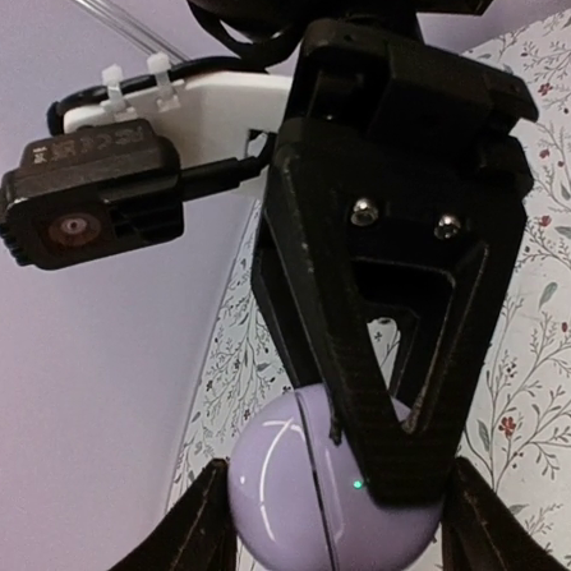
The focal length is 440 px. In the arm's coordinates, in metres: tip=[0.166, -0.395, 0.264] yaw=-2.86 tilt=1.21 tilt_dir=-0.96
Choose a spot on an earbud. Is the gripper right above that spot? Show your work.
Earbud: at (305, 512)
Where the gripper would land: (338, 479)
Error right in the image ≈ 0.004 m
Error up in the image ≈ -0.009 m
Image right, in the arm's axes = (cos(yaw), sin(yaw)) = (cos(-2.86), sin(-2.86)) = (-0.961, -0.278)
Image up, in the arm's axes = (-sin(yaw), cos(yaw)) = (0.278, -0.961)
Move = error right × image right + error up × image up = 0.004 × (-0.961, -0.278) + (-0.009) × (0.278, -0.961) = (-0.006, 0.008) m
Target = tip + move = (0.166, -0.395) + (-0.006, 0.008) = (0.160, -0.387) m
Length of the move = √((-0.006)² + 0.008²) = 0.010 m
Lined up (within 0.02 m)? 0.010 < 0.02, so yes
